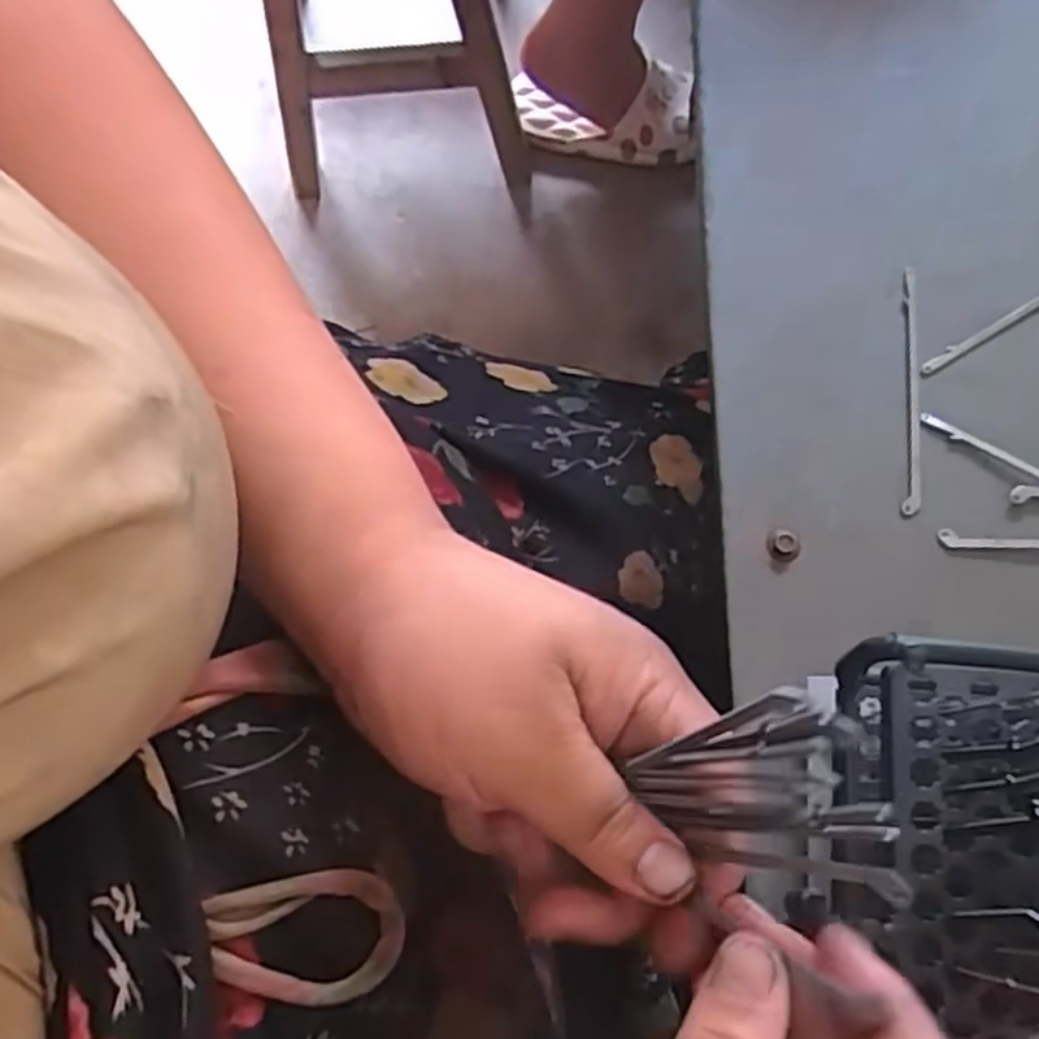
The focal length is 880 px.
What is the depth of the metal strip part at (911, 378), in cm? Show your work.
Opposite edges: (911, 270), (910, 519)
True size ≈ 10.5 cm
Size in pixels = √((911 − 910)² + (519 − 270)²) = 249 px
Distance = focal length × true size ÷ size in pixels = 880 × 10.5 ÷ 249 = 37.1 cm
